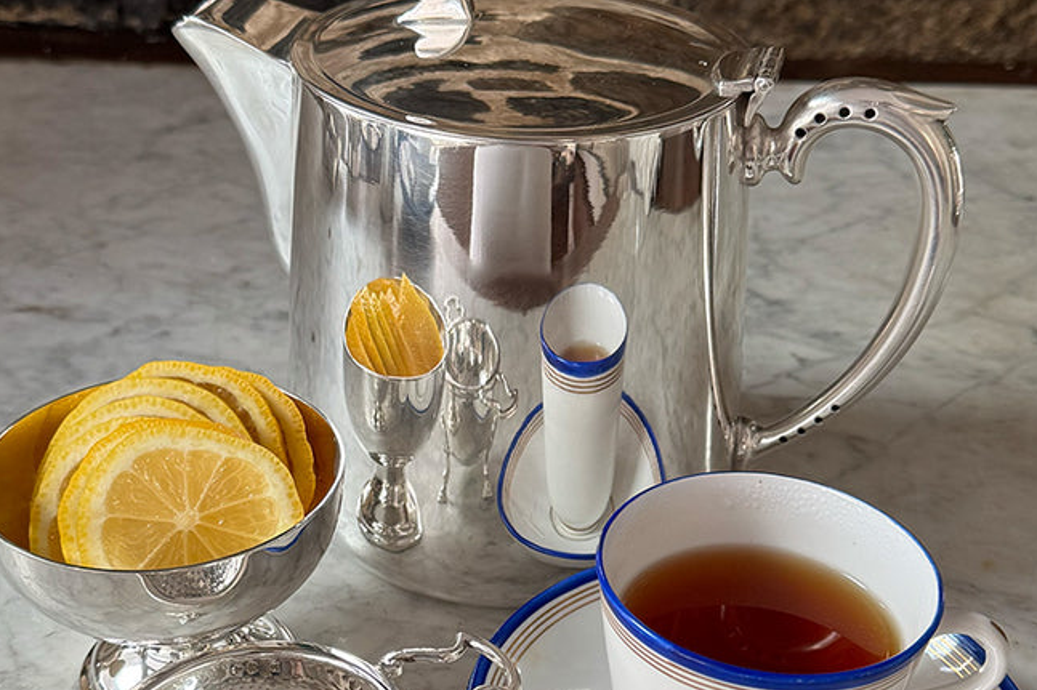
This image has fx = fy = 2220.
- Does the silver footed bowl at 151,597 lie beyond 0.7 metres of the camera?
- no
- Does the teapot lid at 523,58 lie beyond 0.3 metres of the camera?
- yes
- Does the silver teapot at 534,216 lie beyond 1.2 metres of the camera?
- no
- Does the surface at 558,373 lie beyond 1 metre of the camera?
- no
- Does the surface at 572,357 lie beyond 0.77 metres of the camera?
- no
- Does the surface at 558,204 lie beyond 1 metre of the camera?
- no
